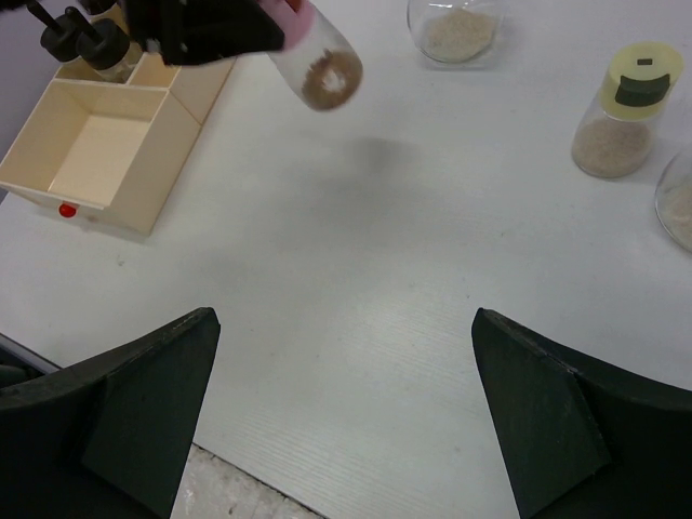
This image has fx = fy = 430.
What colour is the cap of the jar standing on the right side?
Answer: Pale yellow
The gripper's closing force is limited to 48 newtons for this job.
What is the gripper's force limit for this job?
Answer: The gripper's closing force is limited to 48 newtons.
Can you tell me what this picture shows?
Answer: A wrist or hand-held camera looks down at a tabletop with jars and bowls of pale grains and a cream-coloured box, while a dark gripper at the top holds a jar with some brown contents.
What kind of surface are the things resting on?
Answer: They are resting on a whitish tabletop.
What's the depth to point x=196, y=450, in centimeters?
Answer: 41.1
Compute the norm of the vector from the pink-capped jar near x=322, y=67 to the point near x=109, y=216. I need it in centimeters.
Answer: 32.6
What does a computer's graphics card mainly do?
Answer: It mainly processes and produces the images shown on the screen.
